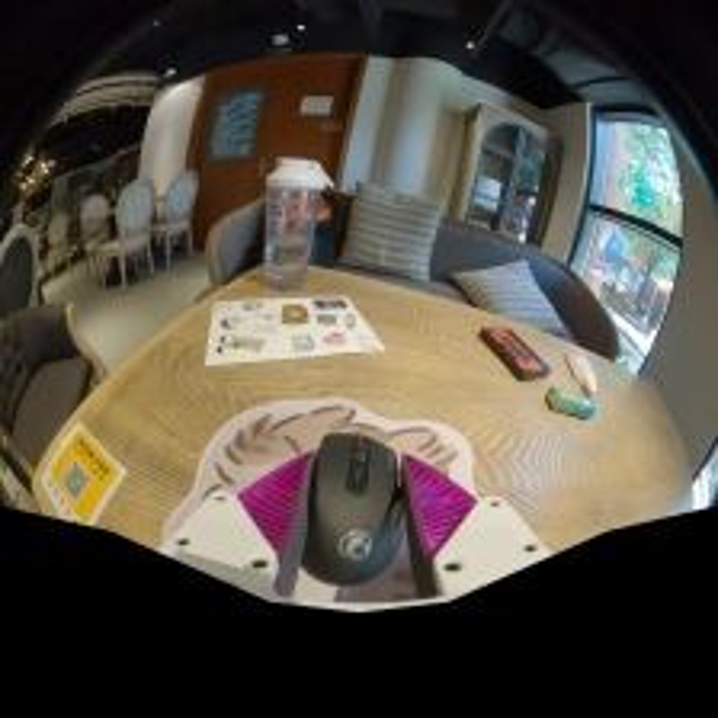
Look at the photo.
Give the range difference of the spot at [267, 168] relative to the spot at [347, 511].
A. 215.1 centimetres
B. 137.8 centimetres
A
Give the range difference of the spot at [251, 232] relative to the spot at [350, 306].
A. 22.3 centimetres
B. 68.8 centimetres
C. 121.0 centimetres
D. 39.2 centimetres
B
Give the range difference of the spot at [184, 286] relative to the spot at [517, 399].
A. 181.9 centimetres
B. 655.6 centimetres
C. 345.3 centimetres
D. 95.8 centimetres
A
What's the distance to the spot at [161, 363] from the camera position?
A. 7.8 centimetres
B. 49.3 centimetres
C. 14.5 centimetres
D. 26.7 centimetres
D
How far from the spot at [517, 399] is the spot at [267, 168]?
A. 300.8 centimetres
B. 75.5 centimetres
C. 150.7 centimetres
A
